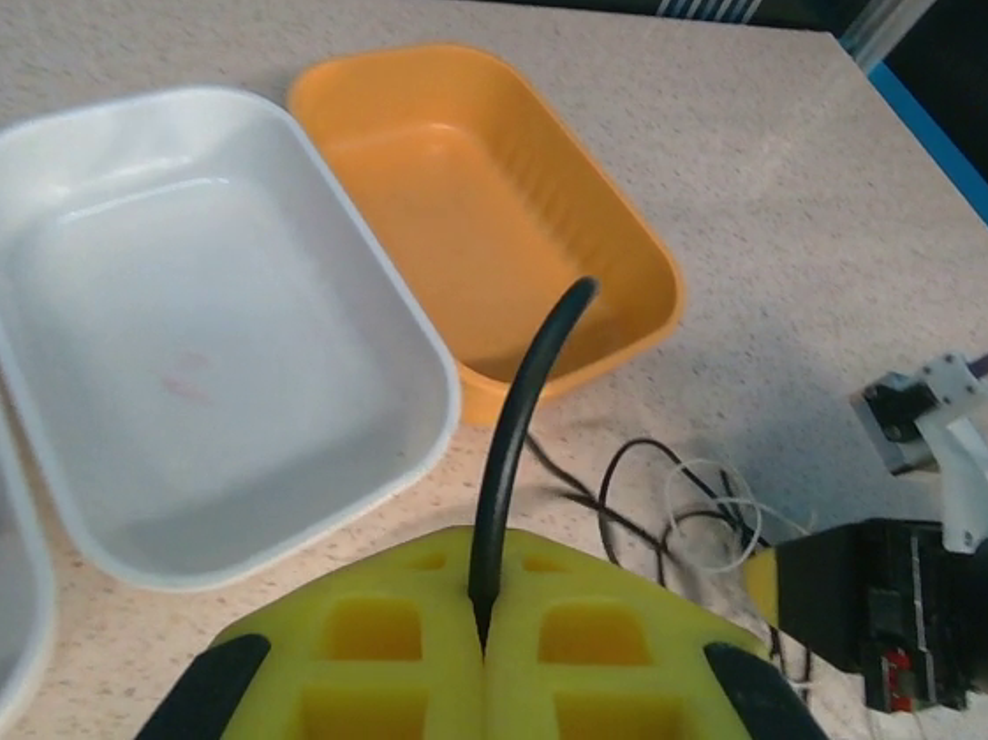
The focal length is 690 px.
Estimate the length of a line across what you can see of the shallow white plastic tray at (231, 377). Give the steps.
Actual size ≈ 16.2 cm
Edge pixels: (14, 402), (374, 240)
Size in pixels = √((374 − 14)² + (402 − 240)²) = 395 px
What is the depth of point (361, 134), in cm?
45.8
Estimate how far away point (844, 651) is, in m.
0.275
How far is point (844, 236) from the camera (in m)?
0.561
